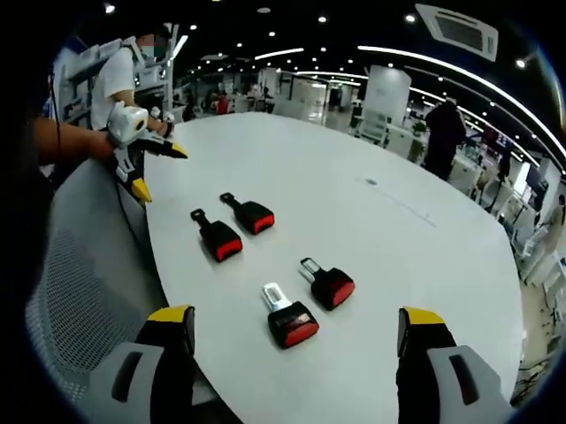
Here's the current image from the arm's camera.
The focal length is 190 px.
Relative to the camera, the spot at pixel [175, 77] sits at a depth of 366.3 centimetres.
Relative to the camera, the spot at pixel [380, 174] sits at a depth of 65.8 centimetres.
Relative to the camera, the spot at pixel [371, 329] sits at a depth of 21.6 centimetres.
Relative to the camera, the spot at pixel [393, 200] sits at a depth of 50.3 centimetres.
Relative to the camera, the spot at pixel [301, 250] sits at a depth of 32.5 centimetres.
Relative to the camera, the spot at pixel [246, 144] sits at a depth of 77.7 centimetres.
